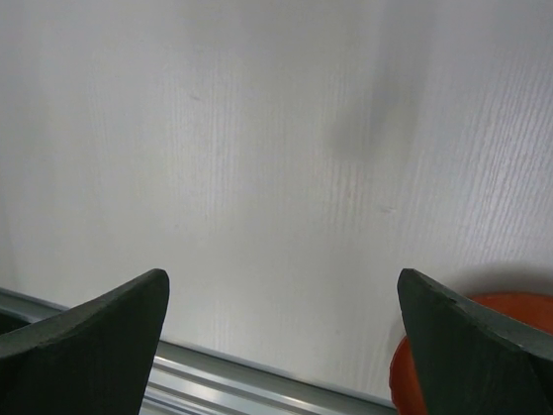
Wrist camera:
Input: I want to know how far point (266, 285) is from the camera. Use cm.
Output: Looks like 32.9 cm.
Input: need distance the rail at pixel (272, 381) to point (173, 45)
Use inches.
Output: ~12.0 in
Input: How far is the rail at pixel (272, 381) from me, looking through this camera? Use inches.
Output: Roughly 14.4 in.
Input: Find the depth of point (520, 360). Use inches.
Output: Approximately 2.8 in.
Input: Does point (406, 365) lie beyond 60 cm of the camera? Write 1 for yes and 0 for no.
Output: 0
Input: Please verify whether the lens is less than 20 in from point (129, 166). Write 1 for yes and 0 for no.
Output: 1
